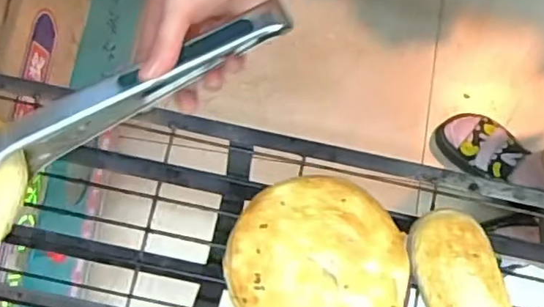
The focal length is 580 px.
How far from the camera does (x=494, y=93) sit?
1.117m

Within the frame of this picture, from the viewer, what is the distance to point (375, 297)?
368 millimetres

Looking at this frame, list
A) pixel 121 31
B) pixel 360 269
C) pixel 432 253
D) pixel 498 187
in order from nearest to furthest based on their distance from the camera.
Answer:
1. pixel 360 269
2. pixel 432 253
3. pixel 498 187
4. pixel 121 31

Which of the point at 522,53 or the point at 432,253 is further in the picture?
the point at 522,53

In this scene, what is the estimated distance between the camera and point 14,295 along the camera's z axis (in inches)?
17.24

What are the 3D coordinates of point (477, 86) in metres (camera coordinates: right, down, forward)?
(0.404, -0.133, 1.124)

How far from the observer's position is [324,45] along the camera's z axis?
1.157 m

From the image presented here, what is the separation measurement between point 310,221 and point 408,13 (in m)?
0.893

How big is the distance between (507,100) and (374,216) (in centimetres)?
84.4

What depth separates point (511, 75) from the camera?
44.06 inches

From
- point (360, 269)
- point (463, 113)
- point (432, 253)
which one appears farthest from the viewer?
point (463, 113)

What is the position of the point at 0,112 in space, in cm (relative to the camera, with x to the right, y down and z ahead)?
(-20.8, -3.2, 46.2)

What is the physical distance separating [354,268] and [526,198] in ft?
0.563

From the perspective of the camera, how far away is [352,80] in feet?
3.756

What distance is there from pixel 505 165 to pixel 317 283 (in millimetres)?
753

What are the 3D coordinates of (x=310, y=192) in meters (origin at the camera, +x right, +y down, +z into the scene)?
(0.025, 0.025, 0.380)

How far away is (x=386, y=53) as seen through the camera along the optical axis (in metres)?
1.154

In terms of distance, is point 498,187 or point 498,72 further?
point 498,72

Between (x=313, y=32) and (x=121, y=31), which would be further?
(x=313, y=32)

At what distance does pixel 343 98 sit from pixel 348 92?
0.053ft

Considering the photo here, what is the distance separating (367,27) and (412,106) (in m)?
0.185

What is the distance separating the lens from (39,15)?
2.259ft

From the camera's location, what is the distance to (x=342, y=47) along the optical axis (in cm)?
115.7
